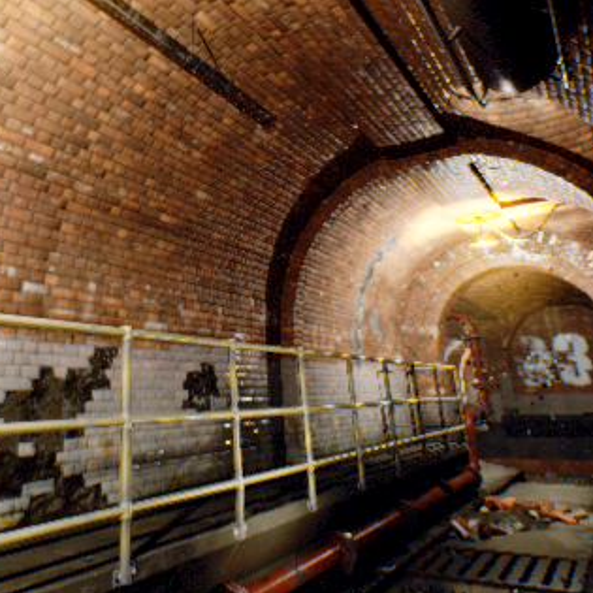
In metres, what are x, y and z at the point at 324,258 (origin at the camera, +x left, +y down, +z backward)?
(-0.39, -0.66, -9.75)

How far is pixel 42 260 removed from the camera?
4749mm

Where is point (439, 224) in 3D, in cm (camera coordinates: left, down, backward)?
(-262, -146, -1203)

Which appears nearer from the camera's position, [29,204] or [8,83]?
[8,83]

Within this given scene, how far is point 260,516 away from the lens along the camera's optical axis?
4.93 metres

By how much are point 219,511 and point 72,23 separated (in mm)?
3908

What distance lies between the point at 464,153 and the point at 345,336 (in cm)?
416

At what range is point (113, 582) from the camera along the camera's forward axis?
11.2 feet

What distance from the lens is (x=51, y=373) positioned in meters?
4.80

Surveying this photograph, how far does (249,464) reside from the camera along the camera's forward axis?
7630 mm

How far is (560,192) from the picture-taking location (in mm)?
9315

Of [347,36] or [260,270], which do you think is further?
[260,270]

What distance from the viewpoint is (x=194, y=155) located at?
19.7 ft

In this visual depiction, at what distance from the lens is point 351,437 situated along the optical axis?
10691 mm

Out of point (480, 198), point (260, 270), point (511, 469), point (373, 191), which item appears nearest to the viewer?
point (260, 270)

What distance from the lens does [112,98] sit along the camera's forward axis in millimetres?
4757

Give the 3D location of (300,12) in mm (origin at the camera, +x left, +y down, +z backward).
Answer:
(-45, -2299, -4620)

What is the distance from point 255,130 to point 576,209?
746 cm

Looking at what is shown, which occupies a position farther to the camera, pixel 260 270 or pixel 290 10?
pixel 260 270

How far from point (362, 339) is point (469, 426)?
2.47 meters

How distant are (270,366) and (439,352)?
6643mm

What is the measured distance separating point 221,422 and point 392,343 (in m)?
6.85

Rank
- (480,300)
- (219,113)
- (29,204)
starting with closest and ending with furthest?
(29,204), (219,113), (480,300)
